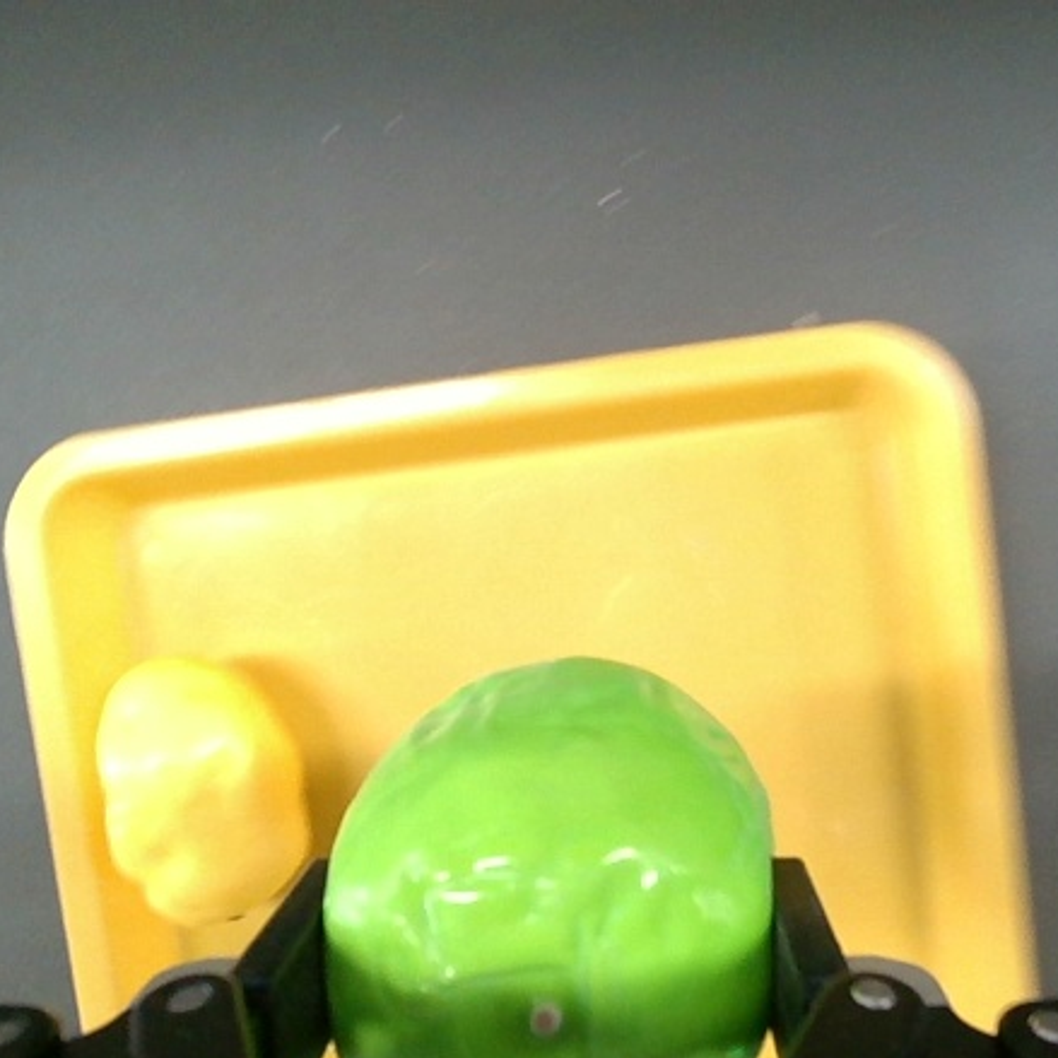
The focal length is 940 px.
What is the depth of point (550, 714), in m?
0.139
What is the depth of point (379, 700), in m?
0.338
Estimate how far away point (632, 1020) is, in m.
0.120
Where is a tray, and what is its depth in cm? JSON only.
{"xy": [750, 516], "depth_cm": 32.6}
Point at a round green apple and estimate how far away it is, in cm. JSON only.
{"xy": [548, 890], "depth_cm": 12.0}
